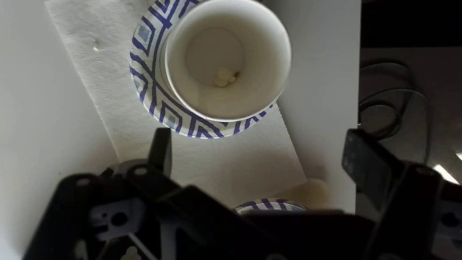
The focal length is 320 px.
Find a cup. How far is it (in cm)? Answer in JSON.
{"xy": [226, 46], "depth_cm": 32.4}
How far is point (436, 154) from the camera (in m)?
1.12
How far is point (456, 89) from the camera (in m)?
1.08
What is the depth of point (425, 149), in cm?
112.3
